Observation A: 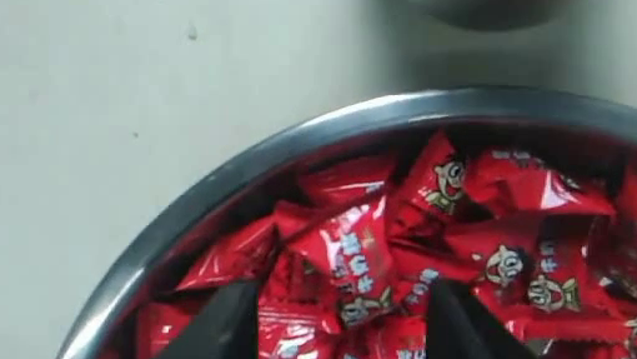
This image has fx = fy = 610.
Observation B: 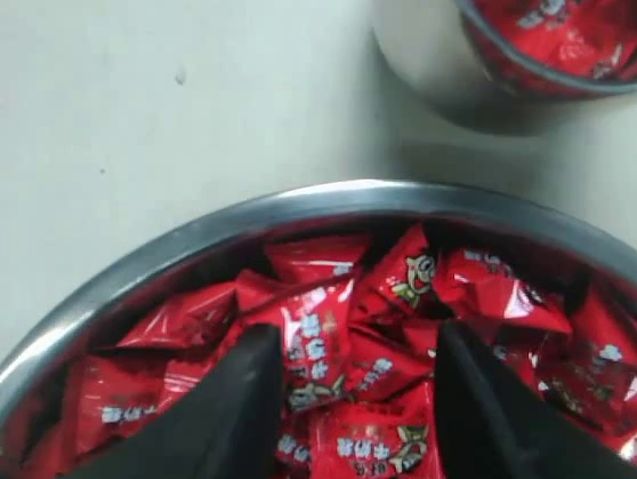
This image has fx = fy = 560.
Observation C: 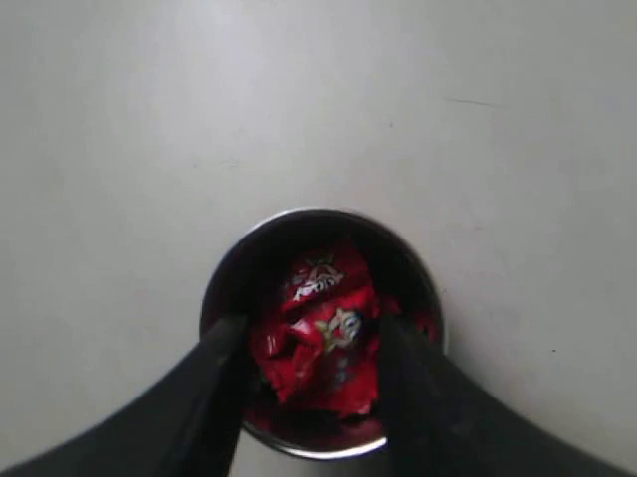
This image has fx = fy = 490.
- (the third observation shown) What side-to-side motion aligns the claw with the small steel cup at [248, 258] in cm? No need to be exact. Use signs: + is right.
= -2
